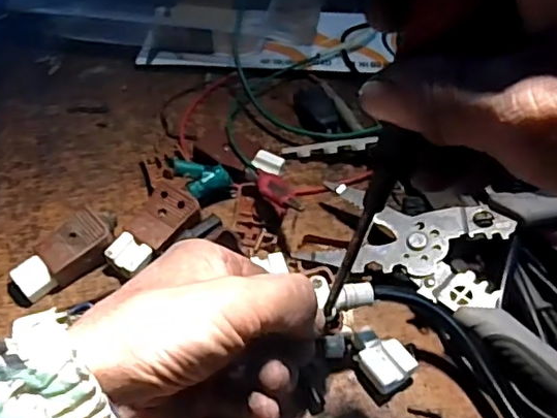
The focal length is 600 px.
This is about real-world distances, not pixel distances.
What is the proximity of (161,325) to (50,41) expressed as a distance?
361 mm

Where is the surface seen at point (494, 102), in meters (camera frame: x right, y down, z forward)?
(0.048, -0.024, 0.141)

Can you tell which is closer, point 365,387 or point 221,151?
point 365,387

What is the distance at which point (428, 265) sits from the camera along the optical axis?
0.331 m

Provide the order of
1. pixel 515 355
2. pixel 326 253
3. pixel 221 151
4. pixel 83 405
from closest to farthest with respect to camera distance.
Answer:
1. pixel 83 405
2. pixel 515 355
3. pixel 326 253
4. pixel 221 151

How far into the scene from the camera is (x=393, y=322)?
0.334 m

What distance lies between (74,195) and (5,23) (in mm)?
223

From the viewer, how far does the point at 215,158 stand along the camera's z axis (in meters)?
0.390

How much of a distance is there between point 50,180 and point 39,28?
0.181 metres

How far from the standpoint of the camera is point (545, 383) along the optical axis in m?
0.285

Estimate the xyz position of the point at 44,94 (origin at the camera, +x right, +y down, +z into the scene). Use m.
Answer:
(-0.181, -0.089, 0.453)

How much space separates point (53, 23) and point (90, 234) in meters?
0.258

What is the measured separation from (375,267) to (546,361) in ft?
0.298

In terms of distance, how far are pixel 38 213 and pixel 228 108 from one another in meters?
0.156

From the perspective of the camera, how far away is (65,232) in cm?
34.1

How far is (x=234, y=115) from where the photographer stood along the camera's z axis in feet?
1.438

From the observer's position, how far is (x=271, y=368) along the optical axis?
0.837 feet

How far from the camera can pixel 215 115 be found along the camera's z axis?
43.9cm

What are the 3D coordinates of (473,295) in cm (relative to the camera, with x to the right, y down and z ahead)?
(9.8, 4.4, 31.8)

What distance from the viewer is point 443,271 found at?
328mm

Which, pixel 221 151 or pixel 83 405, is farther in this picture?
pixel 221 151

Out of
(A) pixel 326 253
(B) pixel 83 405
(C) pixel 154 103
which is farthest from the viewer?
(C) pixel 154 103

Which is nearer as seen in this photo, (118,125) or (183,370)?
(183,370)
